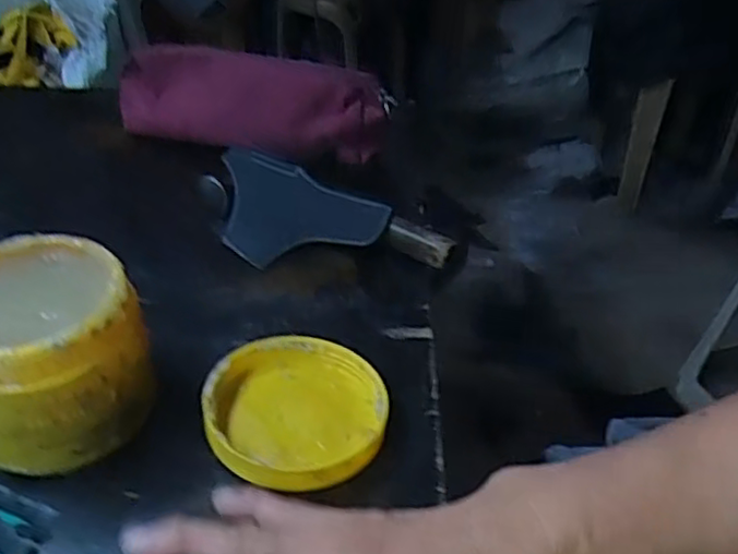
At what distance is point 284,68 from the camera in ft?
1.940

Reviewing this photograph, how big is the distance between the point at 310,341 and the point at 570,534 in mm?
188

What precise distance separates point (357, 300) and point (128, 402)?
0.542 feet

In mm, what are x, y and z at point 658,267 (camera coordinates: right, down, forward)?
(664, -21, 1685)

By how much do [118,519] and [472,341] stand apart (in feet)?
3.760

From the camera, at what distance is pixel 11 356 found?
12.49 inches

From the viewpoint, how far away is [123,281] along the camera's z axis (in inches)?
14.10

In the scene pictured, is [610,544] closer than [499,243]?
Yes

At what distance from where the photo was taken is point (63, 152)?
2.112 ft

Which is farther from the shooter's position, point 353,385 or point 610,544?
point 353,385

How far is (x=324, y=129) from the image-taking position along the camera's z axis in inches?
23.67

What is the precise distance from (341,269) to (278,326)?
0.067 meters

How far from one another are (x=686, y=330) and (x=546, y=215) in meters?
0.410

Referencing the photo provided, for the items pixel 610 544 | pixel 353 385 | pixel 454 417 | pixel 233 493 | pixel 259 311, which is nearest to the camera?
pixel 610 544

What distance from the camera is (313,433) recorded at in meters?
0.388

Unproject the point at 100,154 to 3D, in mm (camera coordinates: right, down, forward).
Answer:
(-233, -107, 640)

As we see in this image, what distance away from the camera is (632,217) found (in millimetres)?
1839

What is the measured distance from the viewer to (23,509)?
35.3 cm

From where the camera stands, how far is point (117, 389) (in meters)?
0.357

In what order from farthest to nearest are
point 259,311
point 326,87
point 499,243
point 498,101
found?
point 498,101 > point 499,243 > point 326,87 > point 259,311

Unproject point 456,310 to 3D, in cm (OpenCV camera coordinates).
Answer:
(17.9, 6.8, 149.9)

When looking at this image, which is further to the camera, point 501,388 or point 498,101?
point 498,101

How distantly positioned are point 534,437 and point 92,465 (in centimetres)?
104.7
